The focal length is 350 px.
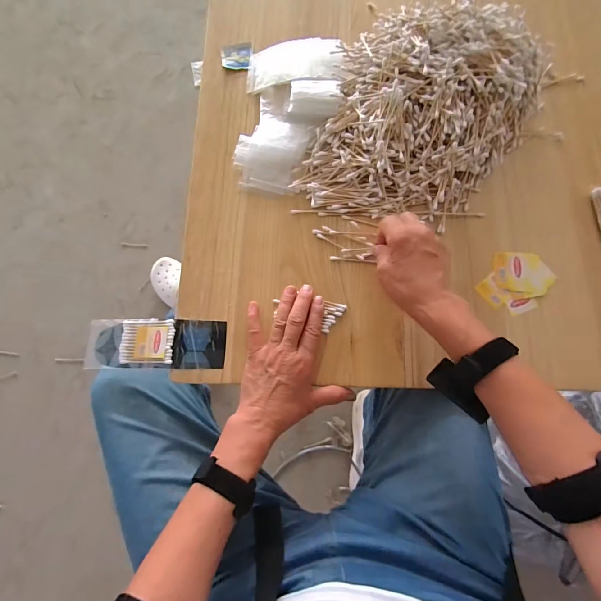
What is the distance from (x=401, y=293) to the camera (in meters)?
0.360

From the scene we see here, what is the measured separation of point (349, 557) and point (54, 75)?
5.148 feet

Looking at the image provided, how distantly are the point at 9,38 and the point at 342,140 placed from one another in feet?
4.874

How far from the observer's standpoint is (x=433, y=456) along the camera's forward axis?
0.411 meters

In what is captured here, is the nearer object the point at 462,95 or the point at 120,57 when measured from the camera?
the point at 462,95

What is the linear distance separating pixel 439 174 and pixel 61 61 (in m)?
1.376

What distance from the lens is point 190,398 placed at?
506 mm

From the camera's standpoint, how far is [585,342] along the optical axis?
1.422 ft

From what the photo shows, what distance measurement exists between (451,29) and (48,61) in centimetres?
135.6

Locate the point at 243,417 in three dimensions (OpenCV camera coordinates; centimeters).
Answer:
(-6.2, 12.8, 37.8)

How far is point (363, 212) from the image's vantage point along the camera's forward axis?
1.567 ft

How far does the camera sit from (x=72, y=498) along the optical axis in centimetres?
98.0

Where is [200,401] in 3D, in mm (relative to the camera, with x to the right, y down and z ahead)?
(-152, 153, 524)

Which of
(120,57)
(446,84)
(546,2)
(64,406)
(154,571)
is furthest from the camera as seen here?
(120,57)

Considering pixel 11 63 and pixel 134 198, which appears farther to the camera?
pixel 11 63

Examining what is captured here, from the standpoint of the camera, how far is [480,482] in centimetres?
39.6

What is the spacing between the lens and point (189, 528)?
0.993ft

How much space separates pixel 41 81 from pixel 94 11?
0.323 m

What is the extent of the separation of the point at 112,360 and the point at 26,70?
1363mm

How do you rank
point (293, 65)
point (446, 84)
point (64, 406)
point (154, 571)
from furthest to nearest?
1. point (64, 406)
2. point (293, 65)
3. point (446, 84)
4. point (154, 571)

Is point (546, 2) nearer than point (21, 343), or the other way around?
point (546, 2)

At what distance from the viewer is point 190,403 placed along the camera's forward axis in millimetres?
501

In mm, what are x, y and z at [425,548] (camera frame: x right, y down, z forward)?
(131, 259, 362)
